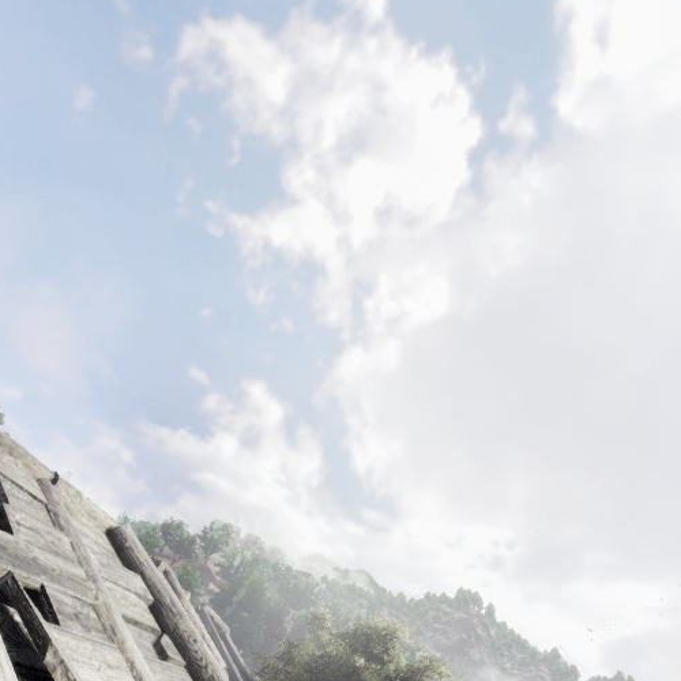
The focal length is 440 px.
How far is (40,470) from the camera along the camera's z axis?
21.9 feet

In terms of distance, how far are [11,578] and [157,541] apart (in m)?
46.6

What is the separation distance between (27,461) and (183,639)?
3586 millimetres

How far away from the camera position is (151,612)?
23.1 ft

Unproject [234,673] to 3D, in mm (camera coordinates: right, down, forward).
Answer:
(-5723, 18408, 23552)

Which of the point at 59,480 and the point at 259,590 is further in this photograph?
the point at 259,590

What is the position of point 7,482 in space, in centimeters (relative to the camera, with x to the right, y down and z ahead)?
(-421, 184, 573)

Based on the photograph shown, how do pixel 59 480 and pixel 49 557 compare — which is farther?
pixel 59 480

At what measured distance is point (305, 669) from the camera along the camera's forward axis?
629 inches

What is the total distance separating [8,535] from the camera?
473cm

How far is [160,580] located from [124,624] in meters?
2.32

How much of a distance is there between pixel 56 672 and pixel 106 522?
5309 mm

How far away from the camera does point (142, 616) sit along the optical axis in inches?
250

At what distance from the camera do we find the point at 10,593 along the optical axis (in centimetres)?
355

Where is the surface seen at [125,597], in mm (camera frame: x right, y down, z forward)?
(-3052, 3712, 6288)

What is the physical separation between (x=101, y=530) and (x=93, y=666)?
165 inches

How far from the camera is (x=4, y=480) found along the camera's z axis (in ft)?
18.8

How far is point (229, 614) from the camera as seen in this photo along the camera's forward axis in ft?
136

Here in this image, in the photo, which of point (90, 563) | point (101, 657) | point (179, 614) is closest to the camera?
point (101, 657)

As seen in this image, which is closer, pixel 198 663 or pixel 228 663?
pixel 198 663

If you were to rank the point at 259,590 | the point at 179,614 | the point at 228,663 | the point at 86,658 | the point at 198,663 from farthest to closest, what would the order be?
the point at 259,590, the point at 228,663, the point at 179,614, the point at 198,663, the point at 86,658

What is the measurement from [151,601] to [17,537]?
3.09 m

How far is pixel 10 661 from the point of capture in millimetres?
3045
